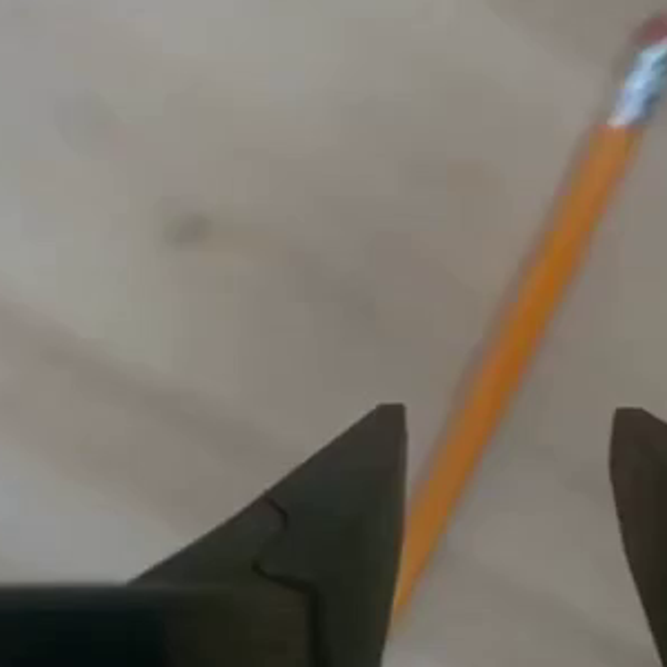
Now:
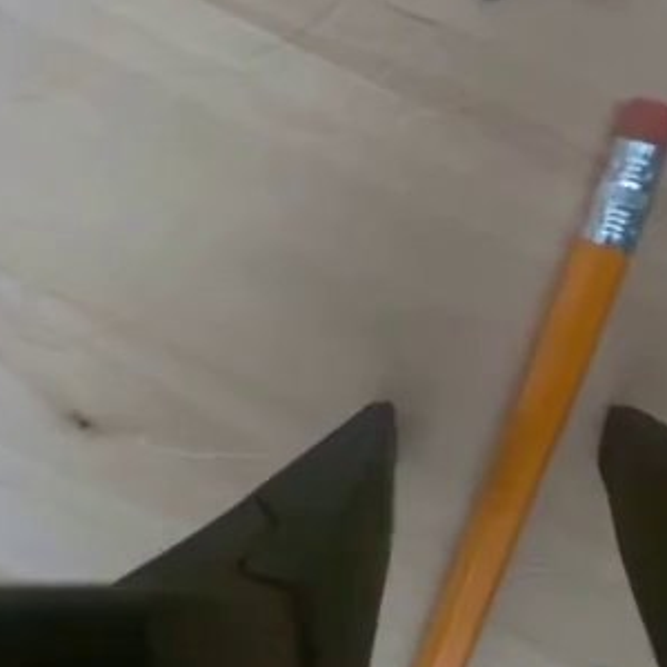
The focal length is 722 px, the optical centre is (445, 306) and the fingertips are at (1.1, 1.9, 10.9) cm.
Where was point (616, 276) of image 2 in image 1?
[629, 144]
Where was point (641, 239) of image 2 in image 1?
[650, 119]
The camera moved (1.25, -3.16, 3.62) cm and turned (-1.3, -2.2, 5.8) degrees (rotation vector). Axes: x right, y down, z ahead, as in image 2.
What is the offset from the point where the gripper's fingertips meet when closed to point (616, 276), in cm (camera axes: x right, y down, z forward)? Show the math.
Same point in image 1: (629, 144)
Lens distortion: small
With the camera's turn undone = (629, 144) rotated by (1.3, 2.2, -5.8) degrees = (641, 105)
Disparity in y = 105 − 276 = -171 px
Pixels from centre = 105 − 306 = -201 px
Depth = (focal length × move down − pixels from centre × move ahead) ÷ disparity = (722 × (-3.16) − (-201) × 3.62) ÷ (-171) = (-2281.52 − (-727.62)) ÷ (-171) = -1553.9 ÷ (-171) = 9.1 cm
Right of the camera = (x − centre x) × depth ÷ focal length = (616 − 445) × 9.1 ÷ 722 = 2.2 cm
Down from the camera = (y − centre y) × depth ÷ focal length = (276 − 306) × 9.1 ÷ 722 = -0.4 cm
Offset = (right, down, depth) − fingertips = (2.2, -0.4, 9.1) − (1.1, 1.9, 10.9) = (1.1, -2.3, -1.8) cm
If I closed now, would that point be between the fingertips? no
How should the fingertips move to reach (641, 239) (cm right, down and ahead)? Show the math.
Same point in image 1: (650, 119)
Lens distortion: small
With the camera's turn undone = (650, 119) rotated by (1.3, 2.2, -5.8) degrees = (660, 78)
Disparity in y = 78 − 239 = -161 px
Pixels from centre = 78 − 306 = -228 px
Depth = (focal length × move down − pixels from centre × move ahead) ÷ disparity = (722 × (-3.16) − (-228) × 3.62) ÷ (-161) = (-2281.52 − (-825.36)) ÷ (-161) = -1456.16 ÷ (-161) = 9.0 cm
Right of the camera = (x − centre x) × depth ÷ focal length = (641 − 445) × 9.0 ÷ 722 = 2.4 cm
Down from the camera = (y − centre y) × depth ÷ focal length = (239 − 306) × 9.0 ÷ 722 = -0.8 cm
Offset = (right, down, depth) − fingertips = (2.4, -0.8, 9.0) − (1.1, 1.9, 10.9) = (1.3, -2.7, -1.9) cm
If I closed now, would that point be between the fingertips? no
